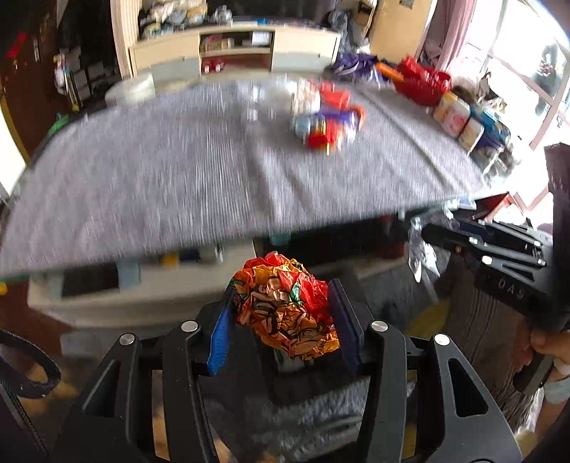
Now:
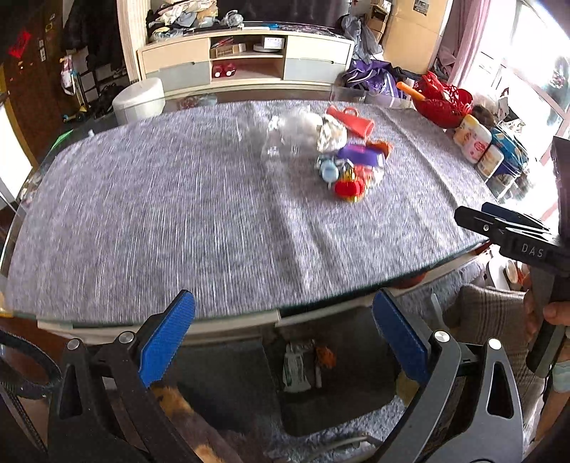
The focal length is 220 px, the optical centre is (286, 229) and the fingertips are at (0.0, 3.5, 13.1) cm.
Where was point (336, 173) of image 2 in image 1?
[309, 127]
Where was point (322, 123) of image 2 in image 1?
[296, 90]
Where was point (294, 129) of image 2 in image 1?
[272, 98]
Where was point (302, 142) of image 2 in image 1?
[279, 109]
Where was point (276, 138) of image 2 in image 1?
[255, 105]
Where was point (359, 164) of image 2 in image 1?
[330, 117]
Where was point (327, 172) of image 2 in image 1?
[300, 128]
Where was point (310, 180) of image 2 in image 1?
[286, 138]
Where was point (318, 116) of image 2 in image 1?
[294, 84]
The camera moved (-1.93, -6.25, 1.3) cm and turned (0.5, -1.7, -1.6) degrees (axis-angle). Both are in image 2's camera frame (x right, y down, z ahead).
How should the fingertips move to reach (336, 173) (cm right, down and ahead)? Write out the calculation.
Same point in image 1: (309, 127)
Lens distortion: too large to triangulate
Depth by eye ≈ 25.0 cm
Right of the camera ≈ 6.0 cm
Down from the camera ≈ -6.7 cm
Offset = (right, down, depth) - fingertips = (6.0, -6.7, 25.0) - (0.0, 3.5, 13.1) = (6.0, -10.2, 11.9) cm
Between the fingers? no
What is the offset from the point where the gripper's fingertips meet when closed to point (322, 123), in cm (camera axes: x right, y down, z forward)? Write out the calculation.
Same point in image 1: (296, 90)
Lens distortion: too large to triangulate
Depth by eye ≈ 26.6 cm
Right of the camera ≈ 4.8 cm
Down from the camera ≈ -14.1 cm
Offset = (right, down, depth) - fingertips = (4.8, -14.1, 26.6) - (0.0, 3.5, 13.1) = (4.8, -17.6, 13.5) cm
Between the fingers? no
